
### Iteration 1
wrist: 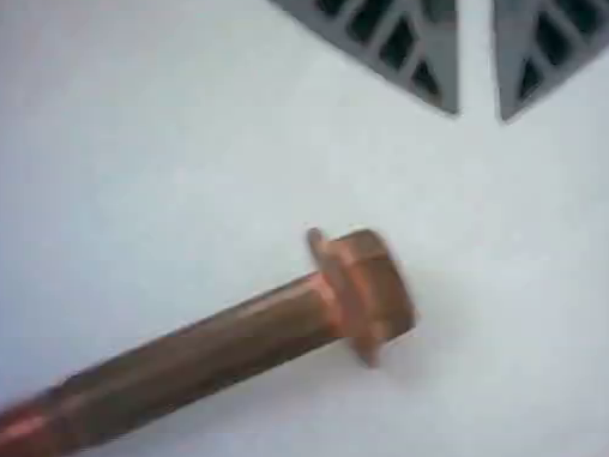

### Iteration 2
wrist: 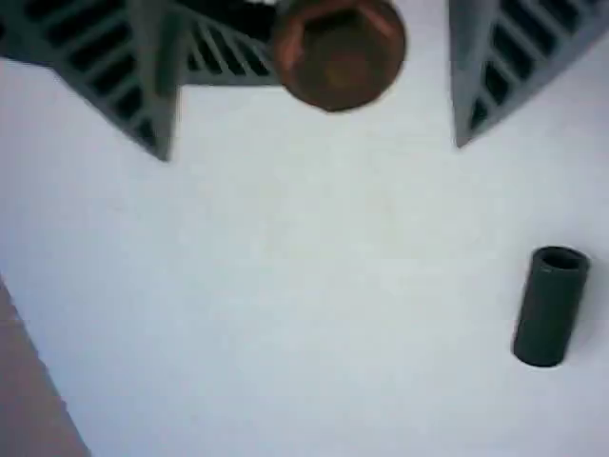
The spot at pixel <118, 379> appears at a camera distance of 8.9 inches.
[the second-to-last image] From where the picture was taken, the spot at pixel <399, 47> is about 3.2 inches away.
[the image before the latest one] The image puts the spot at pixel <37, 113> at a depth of 6.6 inches.
